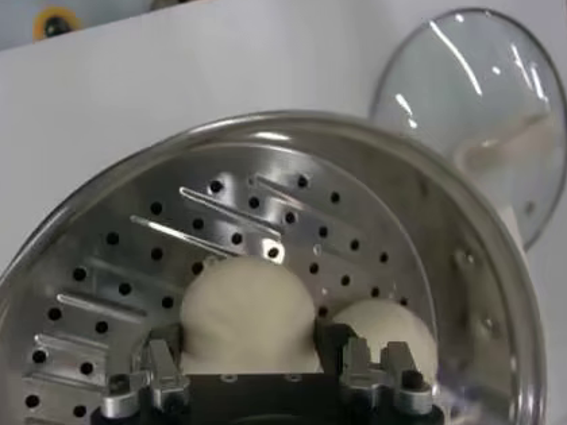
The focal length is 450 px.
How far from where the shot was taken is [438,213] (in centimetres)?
26.7

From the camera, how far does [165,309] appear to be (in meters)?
0.237

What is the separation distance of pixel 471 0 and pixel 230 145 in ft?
1.367

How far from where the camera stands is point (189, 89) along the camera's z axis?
392 millimetres

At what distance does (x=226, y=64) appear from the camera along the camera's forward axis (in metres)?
0.407

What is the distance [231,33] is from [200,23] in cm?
3.0

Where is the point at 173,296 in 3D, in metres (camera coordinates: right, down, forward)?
(-0.061, 0.046, 0.238)

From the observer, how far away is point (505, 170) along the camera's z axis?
55.4 cm

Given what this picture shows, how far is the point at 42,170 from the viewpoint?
33.8 cm

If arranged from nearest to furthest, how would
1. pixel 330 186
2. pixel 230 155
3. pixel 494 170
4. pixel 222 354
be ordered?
pixel 222 354
pixel 230 155
pixel 330 186
pixel 494 170

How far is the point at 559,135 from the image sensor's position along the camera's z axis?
58.9cm

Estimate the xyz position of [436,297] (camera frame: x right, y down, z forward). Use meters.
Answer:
(0.102, 0.058, 0.311)

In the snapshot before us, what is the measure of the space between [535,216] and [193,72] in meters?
0.443

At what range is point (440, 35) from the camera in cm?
50.7

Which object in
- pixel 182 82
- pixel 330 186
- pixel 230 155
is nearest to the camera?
pixel 230 155

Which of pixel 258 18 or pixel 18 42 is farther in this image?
pixel 18 42

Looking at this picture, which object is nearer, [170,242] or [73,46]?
[170,242]

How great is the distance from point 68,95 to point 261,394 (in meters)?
0.300

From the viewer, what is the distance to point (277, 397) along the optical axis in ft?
0.504

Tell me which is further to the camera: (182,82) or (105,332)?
(182,82)

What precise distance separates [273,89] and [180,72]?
9.0 centimetres

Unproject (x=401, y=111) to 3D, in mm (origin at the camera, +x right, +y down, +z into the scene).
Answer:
(121, -105, 487)

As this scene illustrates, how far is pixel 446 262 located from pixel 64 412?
239mm
